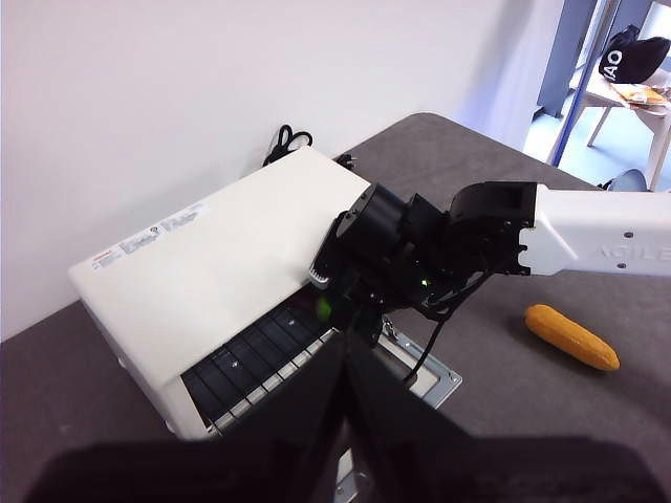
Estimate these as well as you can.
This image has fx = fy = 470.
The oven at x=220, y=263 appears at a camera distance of fifty-four centimetres.
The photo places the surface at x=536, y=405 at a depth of sixty-four centimetres.
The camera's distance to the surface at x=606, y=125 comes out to two hundred sixty-one centimetres.
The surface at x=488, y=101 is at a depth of one hundred forty-four centimetres.
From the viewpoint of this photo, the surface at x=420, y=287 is forty-three centimetres away.
